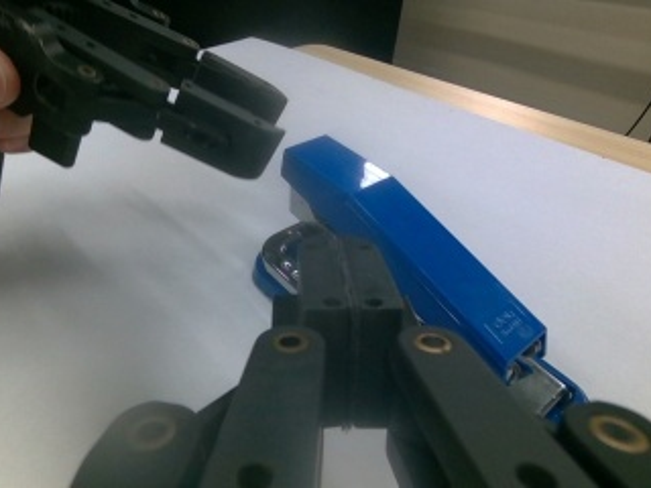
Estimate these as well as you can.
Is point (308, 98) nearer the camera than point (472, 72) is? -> Yes.
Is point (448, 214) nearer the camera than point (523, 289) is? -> No.
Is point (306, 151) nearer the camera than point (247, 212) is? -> Yes.
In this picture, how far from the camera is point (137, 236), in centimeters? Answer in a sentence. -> Point (137, 236) sits 22.2 centimetres from the camera.
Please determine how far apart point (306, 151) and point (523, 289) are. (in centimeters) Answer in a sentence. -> distance from point (306, 151) to point (523, 289) is roughly 11.4 centimetres
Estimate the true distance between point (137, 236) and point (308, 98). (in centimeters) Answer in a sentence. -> The vector from point (137, 236) to point (308, 98) has a length of 20.8 centimetres.
